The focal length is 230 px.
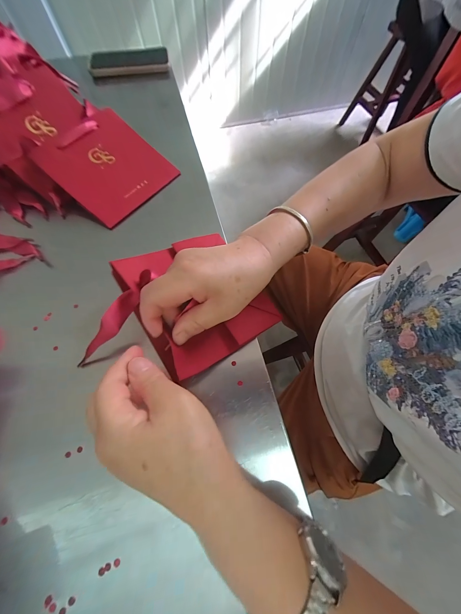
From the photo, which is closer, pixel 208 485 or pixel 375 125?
pixel 208 485

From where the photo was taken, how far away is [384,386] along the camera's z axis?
239 millimetres

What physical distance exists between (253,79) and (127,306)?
2.131m

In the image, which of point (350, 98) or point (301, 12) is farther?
point (350, 98)

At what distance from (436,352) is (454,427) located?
0.064 m

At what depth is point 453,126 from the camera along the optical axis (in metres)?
0.188

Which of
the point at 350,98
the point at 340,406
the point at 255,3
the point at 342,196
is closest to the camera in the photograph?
the point at 342,196

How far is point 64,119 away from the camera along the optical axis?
1.068 feet

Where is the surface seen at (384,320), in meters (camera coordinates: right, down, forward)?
(0.179, 0.016, 0.267)

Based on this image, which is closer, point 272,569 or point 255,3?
point 272,569

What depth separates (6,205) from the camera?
0.320m

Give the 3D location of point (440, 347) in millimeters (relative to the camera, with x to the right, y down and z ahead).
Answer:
(186, 36, 203)

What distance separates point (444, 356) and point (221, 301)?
0.656ft

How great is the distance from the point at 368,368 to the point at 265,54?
2.179 metres

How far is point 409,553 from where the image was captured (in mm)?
784

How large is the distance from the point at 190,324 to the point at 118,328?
0.078 metres

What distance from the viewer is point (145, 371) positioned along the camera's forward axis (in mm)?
169

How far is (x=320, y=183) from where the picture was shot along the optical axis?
0.834ft

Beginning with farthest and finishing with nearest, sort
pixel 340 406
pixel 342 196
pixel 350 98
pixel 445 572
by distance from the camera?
pixel 350 98 → pixel 445 572 → pixel 340 406 → pixel 342 196

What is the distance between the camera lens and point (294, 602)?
117mm

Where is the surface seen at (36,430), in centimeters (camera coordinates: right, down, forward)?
(-26.4, 16.9, 31.3)

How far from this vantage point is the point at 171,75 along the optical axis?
47.7 centimetres

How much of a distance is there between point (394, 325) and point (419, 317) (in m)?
0.037
